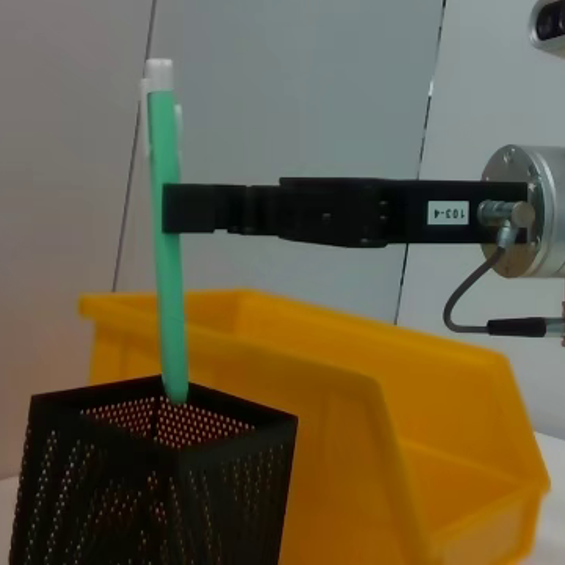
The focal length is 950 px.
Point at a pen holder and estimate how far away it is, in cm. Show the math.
Location: (146, 477)
Edges: (21, 470), (291, 470)
Size in pixels = 291 - 21 = 270 px
True size ≈ 9.7 cm
Depth = focal length · true size / size in pixels = 950 · 9.7 / 270 = 34.1 cm
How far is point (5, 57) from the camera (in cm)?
52.2
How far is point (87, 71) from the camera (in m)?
0.570
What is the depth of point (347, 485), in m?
0.410
